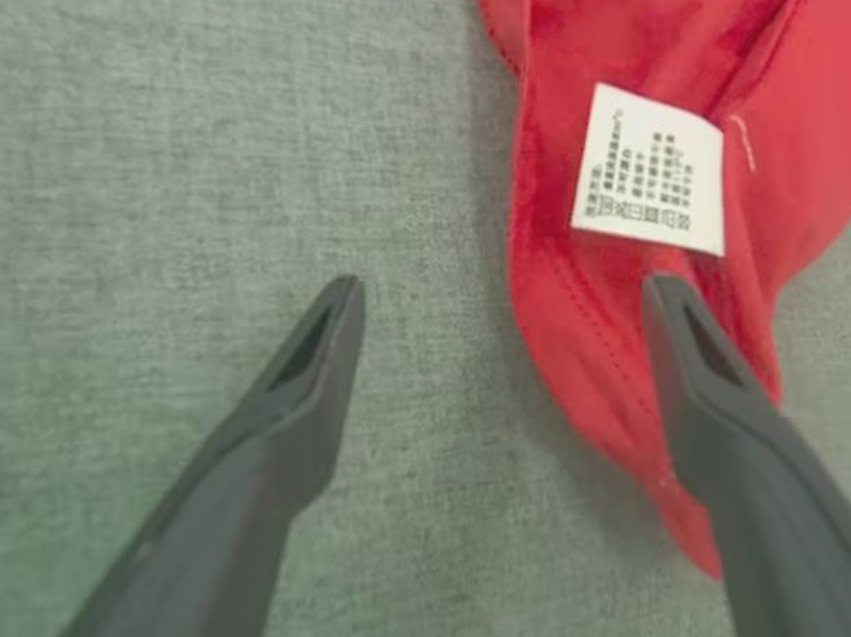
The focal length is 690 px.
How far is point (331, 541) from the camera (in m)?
0.111
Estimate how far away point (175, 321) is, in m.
0.106
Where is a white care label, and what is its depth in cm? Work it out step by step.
Pixel: (648, 181)
Edges: (645, 238), (671, 107)
Size in the image = sqrt((671 - 645)^2 + (238 - 107)^2) = 134 px
Physical size ≈ 2.6 cm
Depth = focal length * physical size / size in the image = 690 * 2.6 / 134 = 13.4 cm
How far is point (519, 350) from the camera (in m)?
0.134
